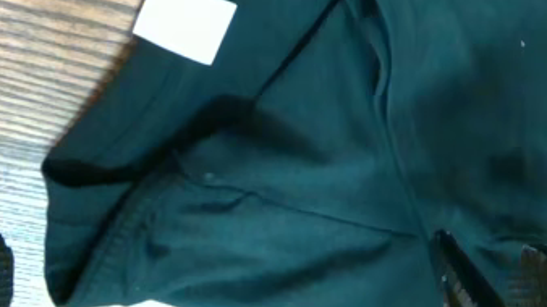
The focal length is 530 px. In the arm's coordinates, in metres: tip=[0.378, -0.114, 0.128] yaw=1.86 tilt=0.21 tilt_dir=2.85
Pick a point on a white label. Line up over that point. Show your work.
White label: at (185, 16)
Where the gripper would land: (226, 67)
Error right in the image ≈ -0.016 m
Error up in the image ≈ 0.023 m
Image right, in the arm's axes = (cos(yaw), sin(yaw)) = (cos(1.86), sin(1.86)) = (-0.285, 0.958)
Image up, in the arm's axes = (-sin(yaw), cos(yaw)) = (-0.958, -0.285)
Move = error right × image right + error up × image up = -0.016 × (-0.285, 0.958) + 0.023 × (-0.958, -0.285) = (-0.017, -0.022) m
New position = tip + move = (0.378, -0.114) + (-0.017, -0.022) = (0.361, -0.136) m
Length of the move = √((-0.017)² + (-0.022)²) = 0.028 m
Already lined up (within 0.02 m)? 0.028 ≥ 0.02, so no
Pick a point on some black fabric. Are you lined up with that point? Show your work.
Black fabric: at (515, 50)
Where the gripper would land: (226, 67)
Error right in the image ≈ 0.130 m
Error up in the image ≈ 0.005 m
Image right, in the arm's axes = (cos(yaw), sin(yaw)) = (cos(1.86), sin(1.86)) = (-0.285, 0.958)
Image up, in the arm's axes = (-sin(yaw), cos(yaw)) = (-0.958, -0.285)
Move = error right × image right + error up × image up = 0.130 × (-0.285, 0.958) + 0.005 × (-0.958, -0.285) = (-0.042, 0.123) m
New position = tip + move = (0.378, -0.114) + (-0.042, 0.123) = (0.336, 0.009) m
Length of the move = √((-0.042)² + 0.123²) = 0.130 m
Lined up (within 0.02 m)? 0.130 ≥ 0.02, so no
